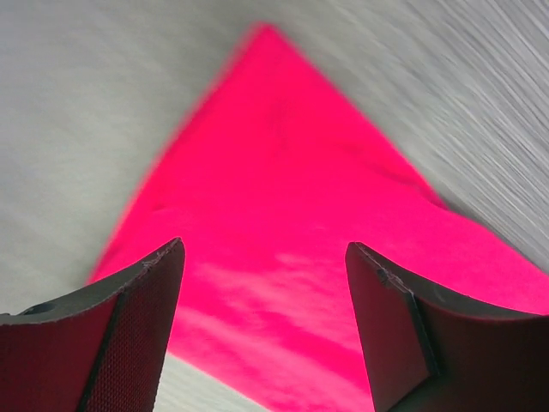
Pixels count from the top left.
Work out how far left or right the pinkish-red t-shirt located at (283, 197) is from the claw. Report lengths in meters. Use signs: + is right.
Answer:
0.009
